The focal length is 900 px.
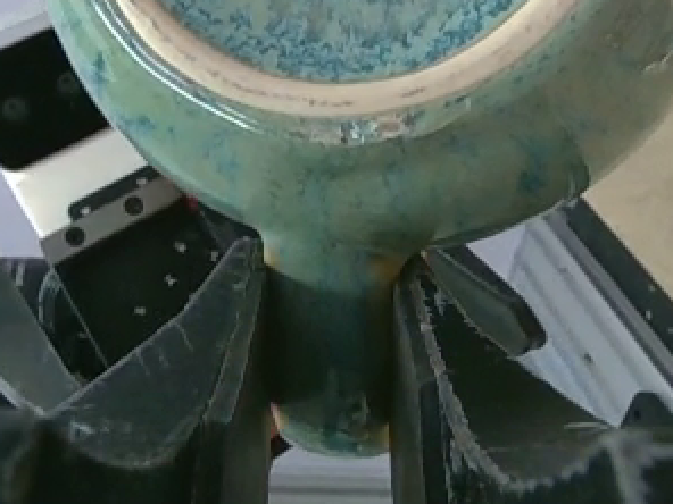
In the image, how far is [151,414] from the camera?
8.5 centimetres

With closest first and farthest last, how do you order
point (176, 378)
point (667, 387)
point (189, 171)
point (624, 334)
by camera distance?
point (176, 378), point (189, 171), point (667, 387), point (624, 334)

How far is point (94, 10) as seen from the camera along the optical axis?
0.110 meters

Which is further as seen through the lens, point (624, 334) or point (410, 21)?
point (624, 334)

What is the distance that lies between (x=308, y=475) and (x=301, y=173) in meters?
0.741

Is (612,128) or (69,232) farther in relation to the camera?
(69,232)

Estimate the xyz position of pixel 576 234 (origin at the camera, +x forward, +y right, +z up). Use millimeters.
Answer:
(674, 180, 14)

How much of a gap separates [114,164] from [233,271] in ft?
0.565

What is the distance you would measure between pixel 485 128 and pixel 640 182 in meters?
0.519

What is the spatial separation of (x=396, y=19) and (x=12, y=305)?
6.73 inches

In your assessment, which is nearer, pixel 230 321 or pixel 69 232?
pixel 230 321

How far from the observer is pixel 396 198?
4.47 inches

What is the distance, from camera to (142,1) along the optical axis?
10.8cm

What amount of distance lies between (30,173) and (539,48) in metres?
0.211

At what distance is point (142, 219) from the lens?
277 mm

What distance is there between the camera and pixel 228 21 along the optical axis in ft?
0.353

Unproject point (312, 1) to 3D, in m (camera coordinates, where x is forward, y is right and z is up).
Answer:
(0.107, -0.003, 0.031)

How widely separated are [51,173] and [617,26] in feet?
0.699

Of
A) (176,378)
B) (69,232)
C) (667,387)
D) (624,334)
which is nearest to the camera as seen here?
(176,378)

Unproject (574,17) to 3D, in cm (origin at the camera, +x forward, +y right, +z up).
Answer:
(10.1, 2.8, 2.7)

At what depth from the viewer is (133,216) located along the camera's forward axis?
0.276 meters

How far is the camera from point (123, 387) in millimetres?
90

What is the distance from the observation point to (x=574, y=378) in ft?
0.290
